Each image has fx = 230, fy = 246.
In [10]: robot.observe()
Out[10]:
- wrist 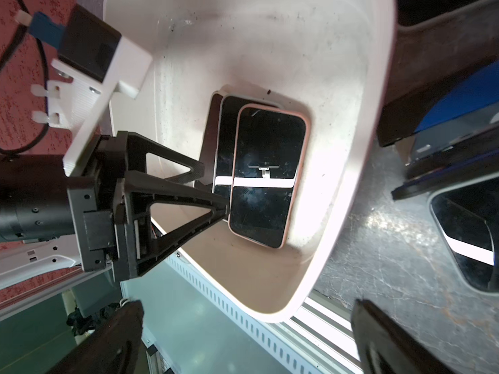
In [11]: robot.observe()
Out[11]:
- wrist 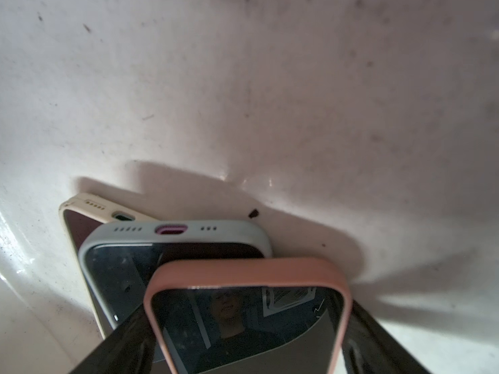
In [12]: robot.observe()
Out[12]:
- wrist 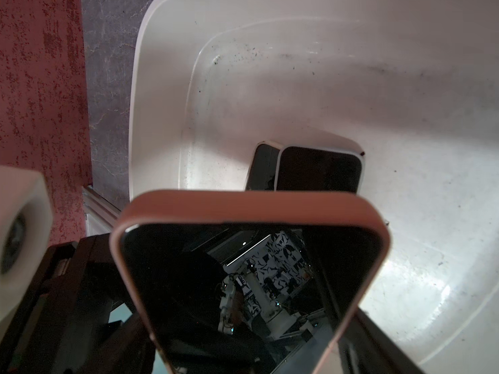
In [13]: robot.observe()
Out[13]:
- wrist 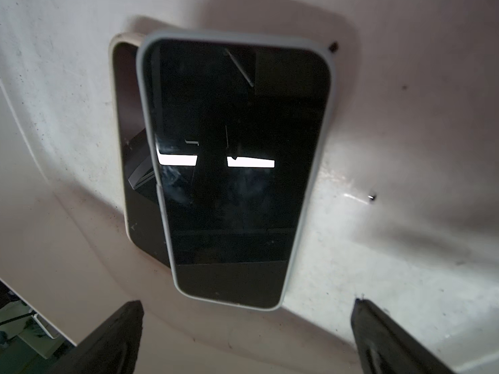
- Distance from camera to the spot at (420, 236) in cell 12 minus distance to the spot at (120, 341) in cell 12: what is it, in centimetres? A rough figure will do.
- 11 centimetres, approximately.
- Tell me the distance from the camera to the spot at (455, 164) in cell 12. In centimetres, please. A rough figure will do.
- Around 17 centimetres.
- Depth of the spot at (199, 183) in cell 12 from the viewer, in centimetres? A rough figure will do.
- About 32 centimetres.
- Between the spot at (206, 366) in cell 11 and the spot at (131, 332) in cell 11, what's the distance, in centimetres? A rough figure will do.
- Close to 4 centimetres.
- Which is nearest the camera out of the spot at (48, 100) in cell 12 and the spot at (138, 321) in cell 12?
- The spot at (138, 321) in cell 12, by the look of it.
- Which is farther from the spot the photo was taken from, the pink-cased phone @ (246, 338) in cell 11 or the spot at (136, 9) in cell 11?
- The pink-cased phone @ (246, 338) in cell 11, I'd say.
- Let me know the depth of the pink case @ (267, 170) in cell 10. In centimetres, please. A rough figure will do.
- It's 24 centimetres away.
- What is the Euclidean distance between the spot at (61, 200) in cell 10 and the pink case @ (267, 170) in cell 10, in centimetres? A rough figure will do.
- It comes to 17 centimetres.
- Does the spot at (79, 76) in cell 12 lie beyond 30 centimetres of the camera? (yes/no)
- Yes.
